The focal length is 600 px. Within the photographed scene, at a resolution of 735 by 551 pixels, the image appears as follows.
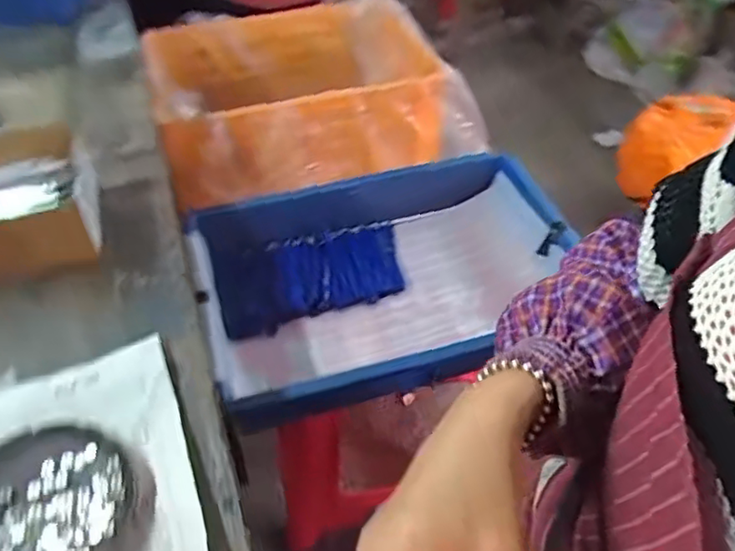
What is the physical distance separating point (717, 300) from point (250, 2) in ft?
3.381

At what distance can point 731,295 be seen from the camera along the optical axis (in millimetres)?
241

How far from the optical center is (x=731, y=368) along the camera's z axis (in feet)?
0.763

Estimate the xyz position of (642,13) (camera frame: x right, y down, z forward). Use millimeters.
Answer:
(757, -721, 1658)

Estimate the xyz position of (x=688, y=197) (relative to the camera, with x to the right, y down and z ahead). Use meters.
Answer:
(0.177, -0.043, 0.331)

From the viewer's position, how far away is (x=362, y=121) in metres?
0.957

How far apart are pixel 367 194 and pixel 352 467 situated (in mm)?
488

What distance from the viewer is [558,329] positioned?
12.99 inches

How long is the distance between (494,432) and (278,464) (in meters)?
0.774

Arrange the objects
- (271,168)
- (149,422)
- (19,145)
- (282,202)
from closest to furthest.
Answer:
(149,422) → (19,145) → (282,202) → (271,168)

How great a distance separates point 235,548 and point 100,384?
0.518 ft

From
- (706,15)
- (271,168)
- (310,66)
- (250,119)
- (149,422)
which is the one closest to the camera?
(149,422)

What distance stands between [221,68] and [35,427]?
2.690 feet

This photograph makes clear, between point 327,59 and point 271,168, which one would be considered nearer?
point 271,168

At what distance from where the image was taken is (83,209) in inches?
20.08

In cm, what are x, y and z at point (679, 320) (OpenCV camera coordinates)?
(13.5, 2.0, 26.0)

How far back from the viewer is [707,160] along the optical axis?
1.125ft

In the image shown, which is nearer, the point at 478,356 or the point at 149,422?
the point at 149,422

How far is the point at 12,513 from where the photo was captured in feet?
1.223

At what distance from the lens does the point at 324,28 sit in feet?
3.556

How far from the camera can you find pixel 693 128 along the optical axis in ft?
4.049

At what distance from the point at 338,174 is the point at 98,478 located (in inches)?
28.24

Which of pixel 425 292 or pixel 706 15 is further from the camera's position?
pixel 706 15
